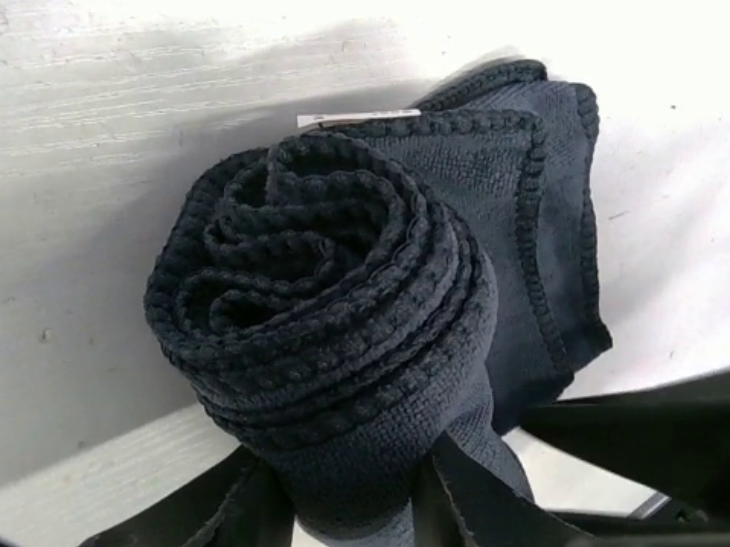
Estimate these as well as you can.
1. camera-to-surface at (427,64) minus camera-to-tight coil at pixel (319,284), in centimeters? Number only.
4.1
2. Give me the depth of the surface at (300,2). (in centimeters) Number only.
12.2
3. From this vantage point, how far off is the surface at (383,265), in centimeters? Number only.
10.2
4. Compute the depth of the surface at (713,406) in camera coordinates. (in centimeters) Number only.
17.4
5. How long would a straight line from the surface at (486,538) to the tight coil at pixel (319,284) be, in centimeters? Number only.
5.3
